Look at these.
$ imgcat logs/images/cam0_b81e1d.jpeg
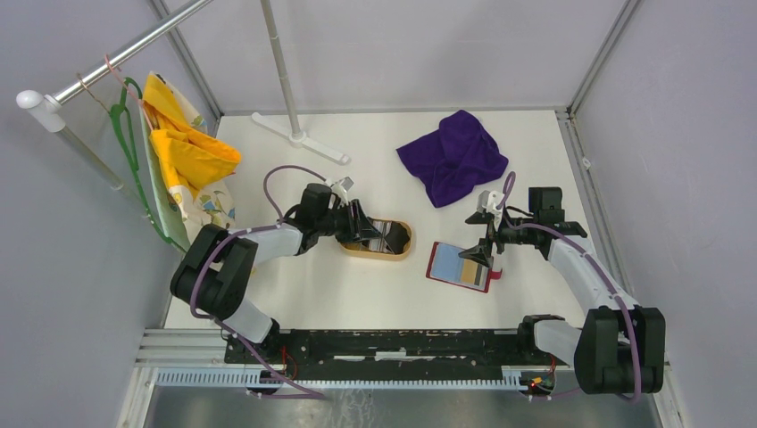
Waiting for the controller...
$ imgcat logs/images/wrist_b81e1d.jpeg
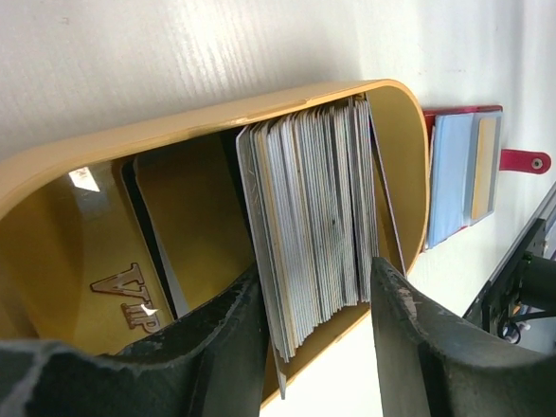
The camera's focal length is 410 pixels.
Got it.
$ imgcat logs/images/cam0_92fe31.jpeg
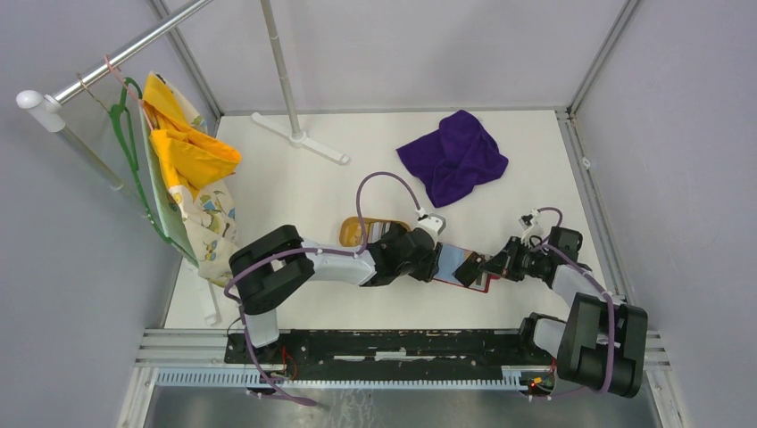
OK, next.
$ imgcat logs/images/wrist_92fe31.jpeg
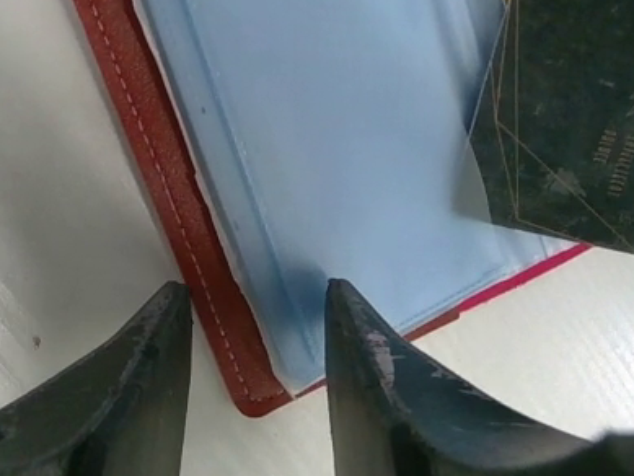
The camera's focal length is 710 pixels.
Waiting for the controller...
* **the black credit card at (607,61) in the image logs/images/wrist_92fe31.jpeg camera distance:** 0.160 meters
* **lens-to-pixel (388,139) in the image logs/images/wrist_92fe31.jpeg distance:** 0.152 meters
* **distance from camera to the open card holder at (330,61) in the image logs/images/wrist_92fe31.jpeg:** 0.145 meters
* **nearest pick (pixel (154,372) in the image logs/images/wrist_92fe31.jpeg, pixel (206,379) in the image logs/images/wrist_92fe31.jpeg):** Pixel (154,372) in the image logs/images/wrist_92fe31.jpeg
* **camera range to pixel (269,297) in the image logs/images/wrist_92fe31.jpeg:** 0.147 meters
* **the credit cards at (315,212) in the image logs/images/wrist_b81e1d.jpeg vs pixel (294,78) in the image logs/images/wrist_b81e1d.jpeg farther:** Pixel (294,78) in the image logs/images/wrist_b81e1d.jpeg
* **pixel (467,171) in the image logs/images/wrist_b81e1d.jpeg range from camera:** 0.310 meters
